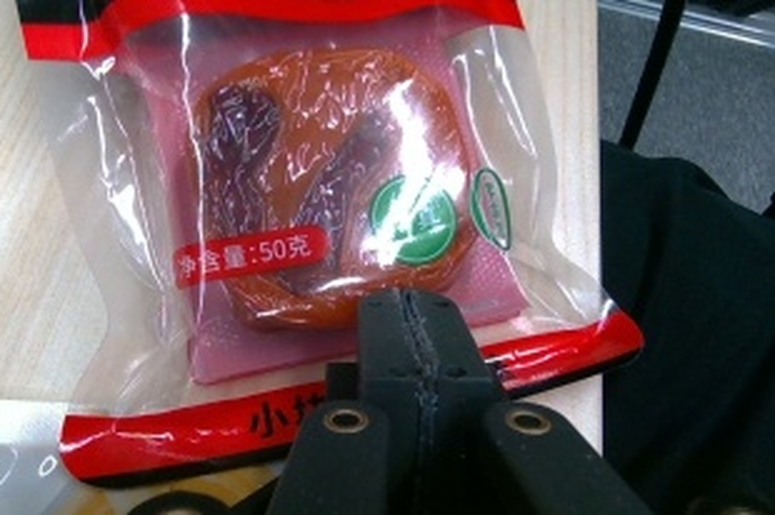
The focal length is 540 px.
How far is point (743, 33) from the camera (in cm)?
110.1
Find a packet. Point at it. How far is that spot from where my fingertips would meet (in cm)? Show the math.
Where the fingertips would meet: pixel (401, 336), depth ≈ 11.4 cm
Packet: pixel (301, 148), depth ≈ 9.2 cm
Ahead = object depth − fingertip depth = 9.2 − 11.4 = -2.2 cm
Right of the fingertips ≈ -1.9 cm
Down from the fingertips ≈ -3.3 cm
Straight-line distance = √(ahead² + right² + down²) = √((-2.2)² + (-1.9)² + (-3.3)²) = 4.4 cm
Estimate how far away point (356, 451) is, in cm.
6.2
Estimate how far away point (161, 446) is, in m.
0.084
